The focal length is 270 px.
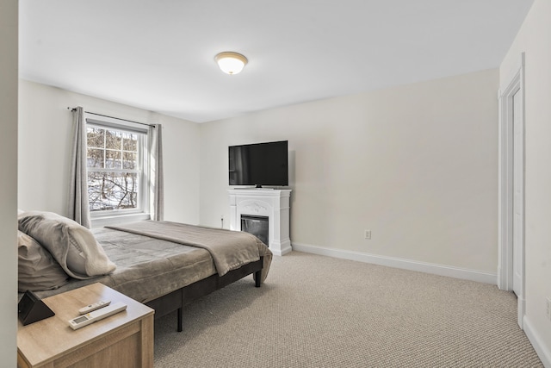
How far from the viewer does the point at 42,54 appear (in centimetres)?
272

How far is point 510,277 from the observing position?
2803 millimetres

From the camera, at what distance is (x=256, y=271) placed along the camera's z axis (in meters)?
2.88

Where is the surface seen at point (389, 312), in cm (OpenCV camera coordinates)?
(101, 114, 238)

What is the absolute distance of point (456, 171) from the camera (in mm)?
3201

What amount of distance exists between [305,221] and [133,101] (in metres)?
3.32

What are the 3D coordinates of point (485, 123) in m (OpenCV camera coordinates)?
(2.39, -0.69, 3.05)

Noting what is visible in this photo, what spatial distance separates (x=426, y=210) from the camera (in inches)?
134

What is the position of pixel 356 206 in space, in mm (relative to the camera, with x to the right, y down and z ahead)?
(1181, 325, 3896)

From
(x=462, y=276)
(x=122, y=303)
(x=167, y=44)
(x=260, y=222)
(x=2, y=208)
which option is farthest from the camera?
(x=260, y=222)

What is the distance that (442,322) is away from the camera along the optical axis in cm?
220

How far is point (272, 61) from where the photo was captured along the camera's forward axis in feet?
9.48

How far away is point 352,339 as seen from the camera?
196 centimetres

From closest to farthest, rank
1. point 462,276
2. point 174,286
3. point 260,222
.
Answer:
point 174,286 < point 462,276 < point 260,222

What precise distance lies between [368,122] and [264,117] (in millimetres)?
1830

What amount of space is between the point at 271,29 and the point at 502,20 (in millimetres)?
1872

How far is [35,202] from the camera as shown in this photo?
3.43 meters

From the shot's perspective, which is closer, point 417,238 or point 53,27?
point 53,27

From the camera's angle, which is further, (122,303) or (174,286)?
(174,286)

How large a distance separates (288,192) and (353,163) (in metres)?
1.13

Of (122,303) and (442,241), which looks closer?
(122,303)

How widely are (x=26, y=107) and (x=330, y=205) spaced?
421 cm

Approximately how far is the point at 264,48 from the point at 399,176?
2340 millimetres
